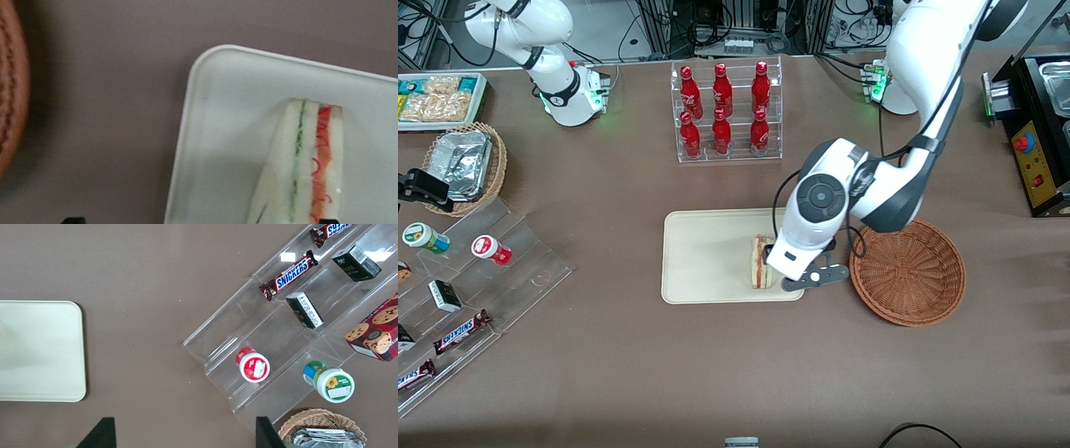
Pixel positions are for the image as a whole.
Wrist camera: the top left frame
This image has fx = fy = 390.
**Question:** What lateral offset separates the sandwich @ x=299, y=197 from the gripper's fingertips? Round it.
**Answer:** right by 6 centimeters

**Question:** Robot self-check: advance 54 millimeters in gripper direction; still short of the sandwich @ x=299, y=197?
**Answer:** yes

